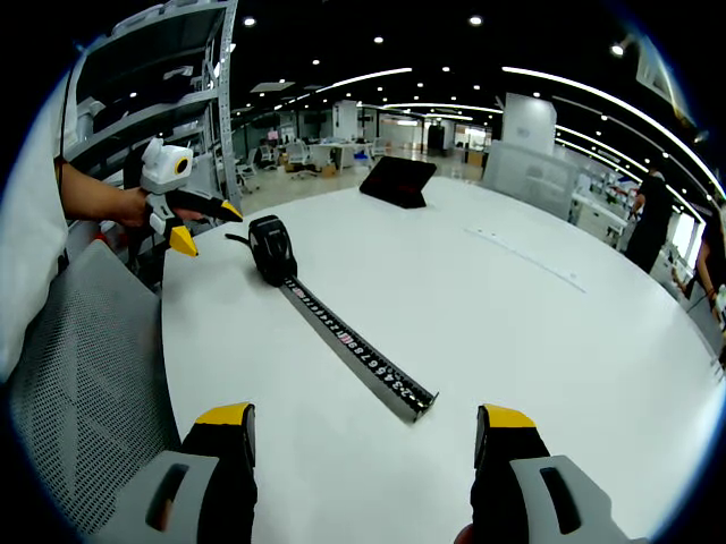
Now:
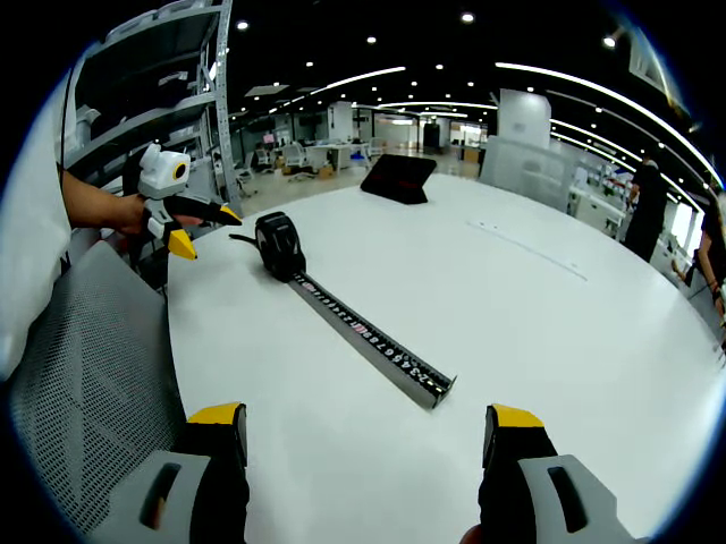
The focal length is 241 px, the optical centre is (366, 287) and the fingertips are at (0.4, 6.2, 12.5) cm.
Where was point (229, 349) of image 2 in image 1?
[220, 351]
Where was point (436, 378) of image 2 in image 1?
[418, 393]
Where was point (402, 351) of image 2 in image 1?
[386, 364]
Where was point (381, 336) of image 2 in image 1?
[366, 346]
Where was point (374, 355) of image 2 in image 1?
[359, 366]
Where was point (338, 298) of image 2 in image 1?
[326, 306]
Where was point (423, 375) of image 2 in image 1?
[406, 389]
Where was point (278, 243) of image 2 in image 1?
[269, 247]
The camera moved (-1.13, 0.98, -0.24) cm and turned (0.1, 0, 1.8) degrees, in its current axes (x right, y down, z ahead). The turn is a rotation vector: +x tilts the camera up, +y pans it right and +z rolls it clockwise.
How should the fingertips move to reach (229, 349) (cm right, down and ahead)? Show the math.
Same point in image 1: (220, 351)
Lens distortion: too large to triangulate
Depth by eye ≈ 21.7 cm
Right of the camera ≈ -14.3 cm
Down from the camera ≈ 6.5 cm
From the fingertips = (right, down, depth) - fingertips = (-14.3, 6.5, 21.7) - (0.4, 6.2, 12.5) = (-14.7, 0.3, 9.2) cm
Would closing now pinch that exact spot? no
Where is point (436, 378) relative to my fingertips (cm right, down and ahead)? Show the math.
Same point in image 1: (418, 393)
Lens distortion: small
Without the rotation = (418, 393) rotated by (-0.1, 0, -1.8) degrees = (421, 392)
Shift in x = 421 - 436 = -15 px
Pixels from centre = 421 - 366 = 55 px
Depth = (focal length * move right - pixels from centre * move ahead) / shift = (241 * (-1.13) - 55 * (-0.24)) / (-15) = (-272.33 - (-13.2)) / (-15) = -259.13 / (-15) = 17.3 cm
Right of the camera ≈ 5.5 cm
Down from the camera ≈ 7.1 cm
From the fingertips = (right, down, depth) - fingertips = (5.5, 7.1, 17.3) - (0.4, 6.2, 12.5) = (5.1, 0.9, 4.8) cm
Would closing now pinch that exact spot? no
